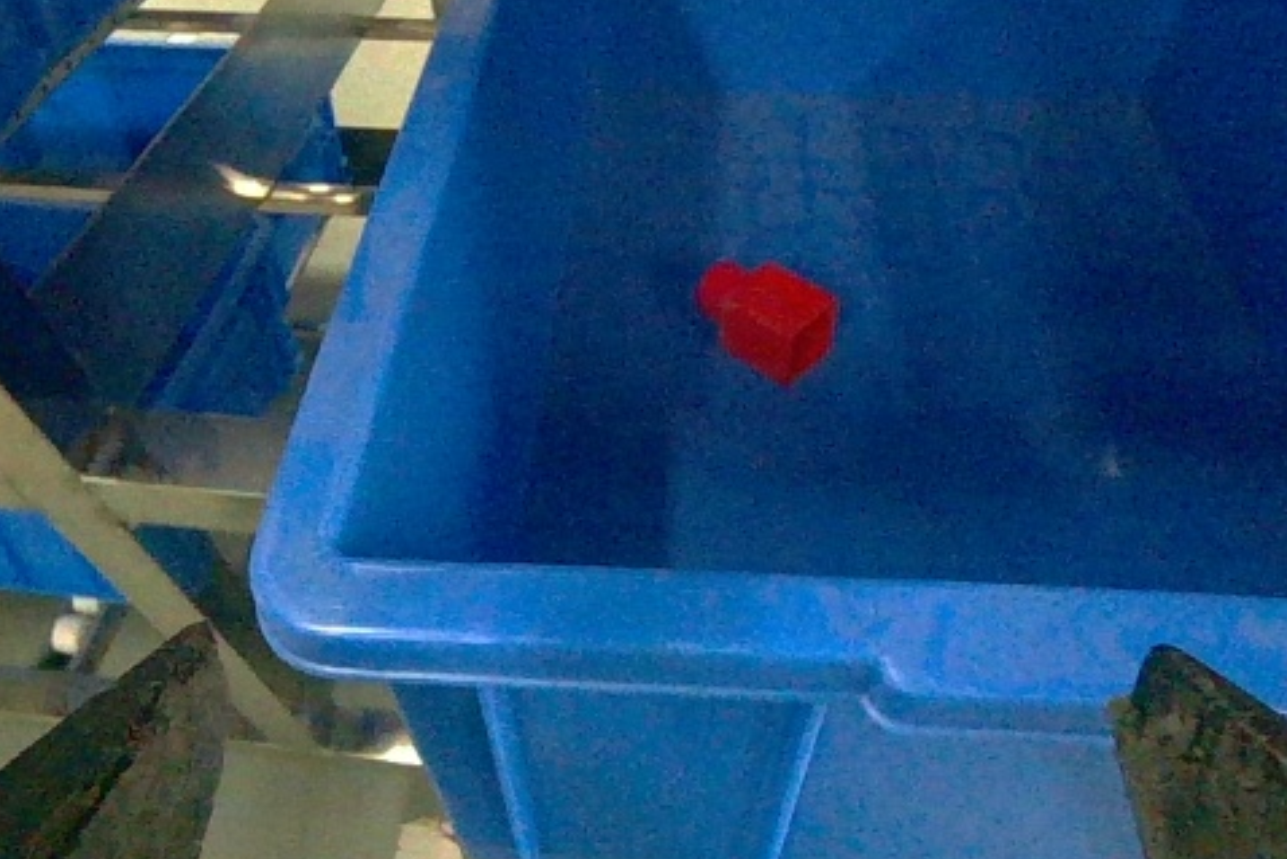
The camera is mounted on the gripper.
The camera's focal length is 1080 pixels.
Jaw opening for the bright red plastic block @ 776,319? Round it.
approx. 4 cm

